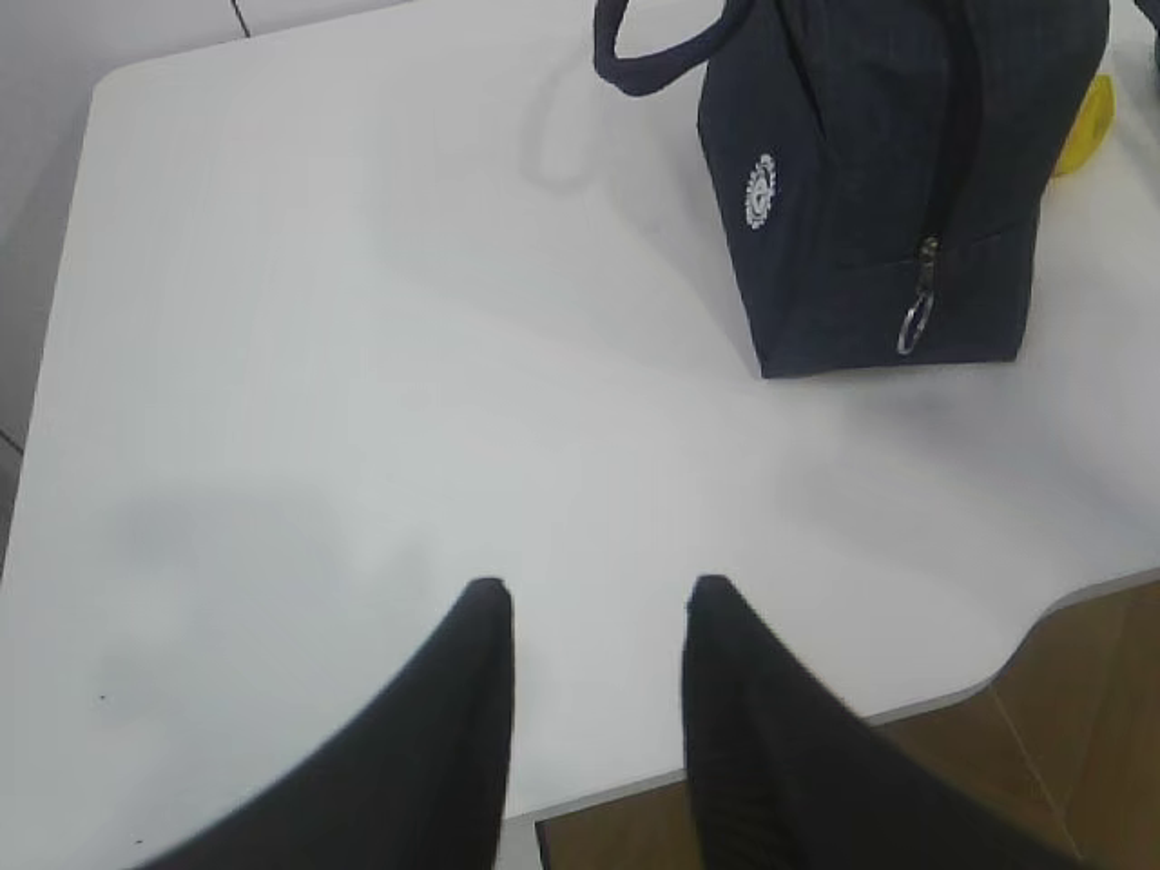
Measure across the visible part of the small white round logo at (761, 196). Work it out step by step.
True span ≈ 3.3 cm
Edge pixels: (761, 154), (761, 225)
Span in pixels = 225 - 154 = 71 px
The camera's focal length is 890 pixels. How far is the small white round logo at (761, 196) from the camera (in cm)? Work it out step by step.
Distance = focal length × true span / span in pixels = 890 × 3.3 / 71 = 41.4 cm
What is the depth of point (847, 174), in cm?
35.8
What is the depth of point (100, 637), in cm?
40.0
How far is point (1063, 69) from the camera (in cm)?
32.8
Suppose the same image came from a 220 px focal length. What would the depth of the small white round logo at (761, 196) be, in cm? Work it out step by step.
Distance = focal length × true span / span in pixels = 220 × 3.3 / 71 = 10.2 cm
